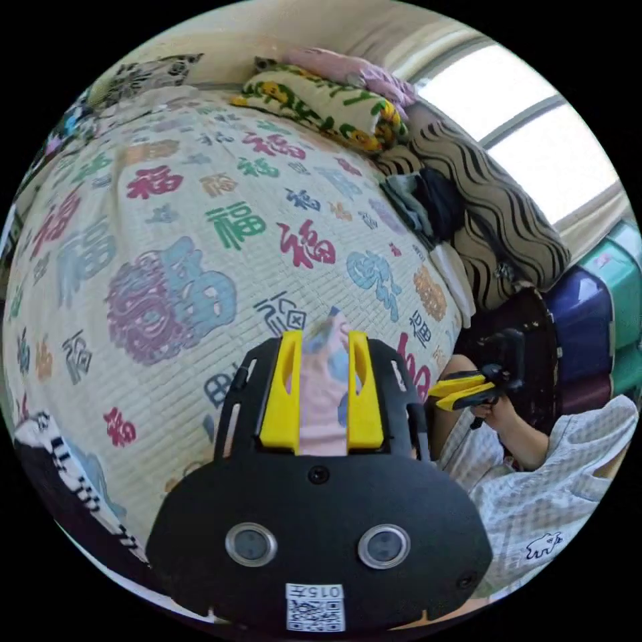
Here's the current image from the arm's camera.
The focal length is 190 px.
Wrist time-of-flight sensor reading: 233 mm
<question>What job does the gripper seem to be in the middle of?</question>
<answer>It seems to be handling a piece of pink patterned fabric over the bed.</answer>
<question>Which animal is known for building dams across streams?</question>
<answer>The beaver</answer>
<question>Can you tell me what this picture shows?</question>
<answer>A fisheye view of a bedroom shows a black and yellow gripper holding a piece of pink patterned fabric over a bed with a cream cover printed with colourful Chinese characters, with a person holding another gripper at the right.</answer>
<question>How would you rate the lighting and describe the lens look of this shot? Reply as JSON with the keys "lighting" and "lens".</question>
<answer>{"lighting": "daylight from a bright, overexposed window", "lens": "circular fisheye with black corners"}</answer>
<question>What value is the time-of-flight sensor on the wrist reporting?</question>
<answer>The wrist time-of-flight sensor is reporting 233 mm.</answer>
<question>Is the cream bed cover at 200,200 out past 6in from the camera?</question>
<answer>Yep.</answer>
